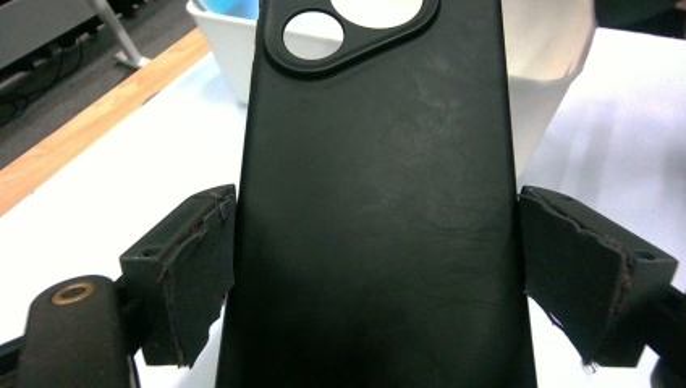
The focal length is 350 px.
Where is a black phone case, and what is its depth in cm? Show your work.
Location: (377, 301)
Opposite edges: (240, 194), (515, 194)
Size in the image = 515 - 240 = 275 px
Actual size ≈ 7.0 cm
Depth = focal length · actual size / size in the image = 350 · 7.0 / 275 = 8.9 cm
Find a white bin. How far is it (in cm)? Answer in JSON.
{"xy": [549, 25], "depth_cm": 23.1}
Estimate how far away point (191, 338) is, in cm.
6.8
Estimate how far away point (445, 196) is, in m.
0.09
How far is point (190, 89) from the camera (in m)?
0.37
